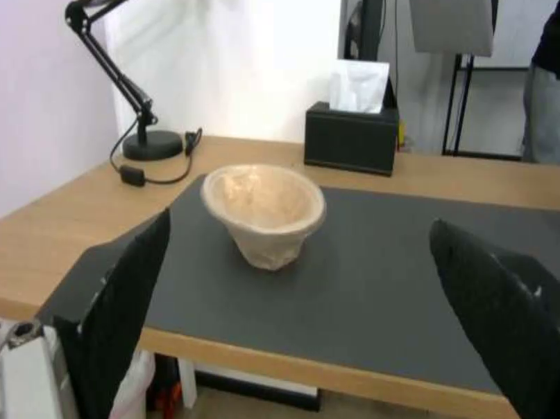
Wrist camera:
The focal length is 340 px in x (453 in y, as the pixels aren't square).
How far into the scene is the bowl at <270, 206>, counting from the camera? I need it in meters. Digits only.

0.521

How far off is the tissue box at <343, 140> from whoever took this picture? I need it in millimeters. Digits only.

735

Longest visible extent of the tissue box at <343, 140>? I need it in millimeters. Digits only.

196

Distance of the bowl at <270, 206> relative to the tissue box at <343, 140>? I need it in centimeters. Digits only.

29.1

